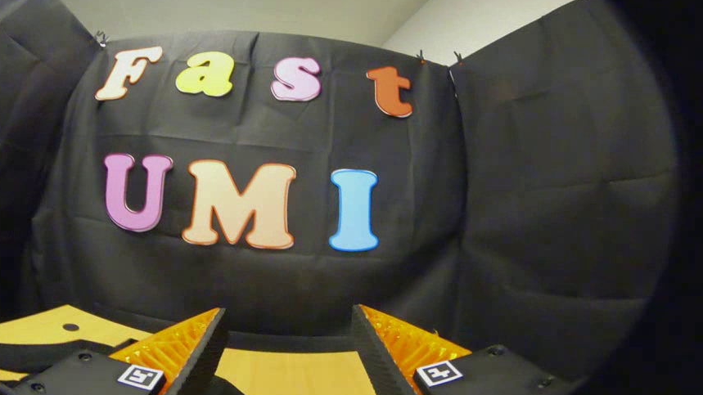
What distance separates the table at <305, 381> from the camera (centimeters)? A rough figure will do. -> About 49 centimeters
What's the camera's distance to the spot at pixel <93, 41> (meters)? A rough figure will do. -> About 0.58 meters
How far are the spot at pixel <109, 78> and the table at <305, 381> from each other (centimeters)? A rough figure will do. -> About 142 centimeters
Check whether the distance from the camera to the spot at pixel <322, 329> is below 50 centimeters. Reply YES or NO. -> NO
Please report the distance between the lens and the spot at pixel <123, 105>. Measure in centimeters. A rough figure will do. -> About 69 centimeters
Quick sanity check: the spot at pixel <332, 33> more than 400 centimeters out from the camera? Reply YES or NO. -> NO
